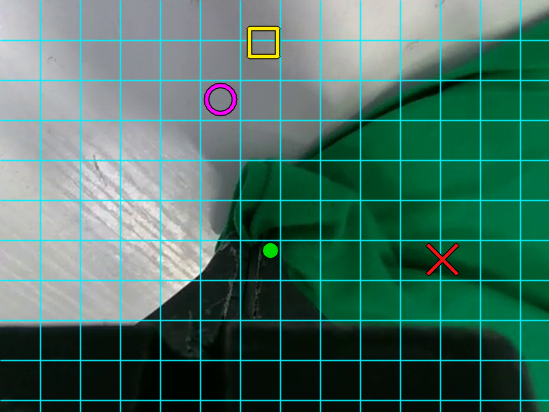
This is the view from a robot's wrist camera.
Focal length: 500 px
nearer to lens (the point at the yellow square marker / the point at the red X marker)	The point at the yellow square marker
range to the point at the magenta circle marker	0.142 m
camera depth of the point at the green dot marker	0.130 m
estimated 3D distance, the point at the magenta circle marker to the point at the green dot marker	0.046 m
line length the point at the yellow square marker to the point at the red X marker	0.118 m
